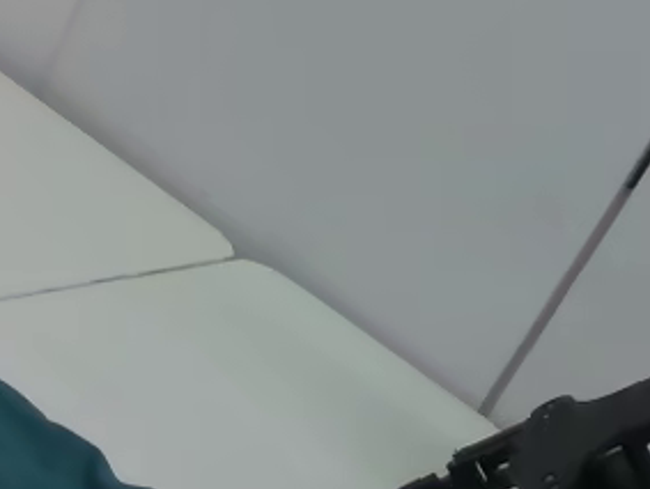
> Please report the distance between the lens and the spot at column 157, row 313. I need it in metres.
0.745m
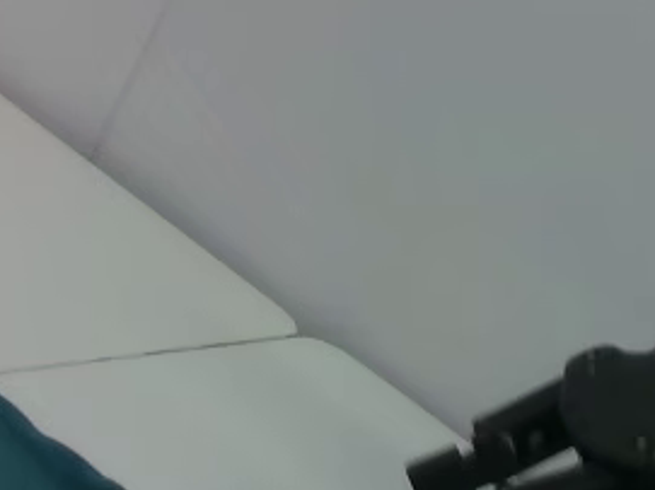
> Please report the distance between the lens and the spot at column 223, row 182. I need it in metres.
0.946m
